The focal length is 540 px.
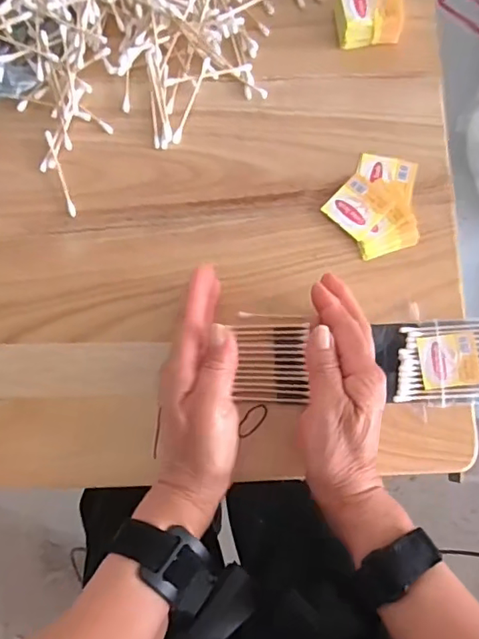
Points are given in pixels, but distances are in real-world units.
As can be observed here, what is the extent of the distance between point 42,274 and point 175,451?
20.1 centimetres

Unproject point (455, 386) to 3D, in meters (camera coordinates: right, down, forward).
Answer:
(0.160, 0.051, 0.383)

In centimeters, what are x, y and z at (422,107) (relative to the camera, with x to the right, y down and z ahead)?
(14.8, -16.6, 44.6)

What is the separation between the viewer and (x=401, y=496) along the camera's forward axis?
0.851 m

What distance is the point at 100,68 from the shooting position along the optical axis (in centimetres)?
46.4

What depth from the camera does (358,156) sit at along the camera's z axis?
0.441 metres

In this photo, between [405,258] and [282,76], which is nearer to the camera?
[405,258]

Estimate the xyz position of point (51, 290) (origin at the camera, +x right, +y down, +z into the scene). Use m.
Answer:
(-0.143, -0.019, 0.429)

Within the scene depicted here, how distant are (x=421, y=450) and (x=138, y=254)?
0.854 feet

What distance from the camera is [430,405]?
0.383m

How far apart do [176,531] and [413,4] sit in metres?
0.450

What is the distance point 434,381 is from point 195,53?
12.59 inches

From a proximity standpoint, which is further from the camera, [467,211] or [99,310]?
[467,211]

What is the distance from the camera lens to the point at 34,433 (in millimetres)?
402

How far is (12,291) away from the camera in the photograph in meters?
0.430

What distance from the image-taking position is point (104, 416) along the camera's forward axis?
1.342 feet

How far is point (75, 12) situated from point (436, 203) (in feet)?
1.053

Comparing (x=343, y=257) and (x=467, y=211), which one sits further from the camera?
(x=467, y=211)

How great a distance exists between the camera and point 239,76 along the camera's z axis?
46.0 cm

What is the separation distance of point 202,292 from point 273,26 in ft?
0.813

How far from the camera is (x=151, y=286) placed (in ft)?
1.392
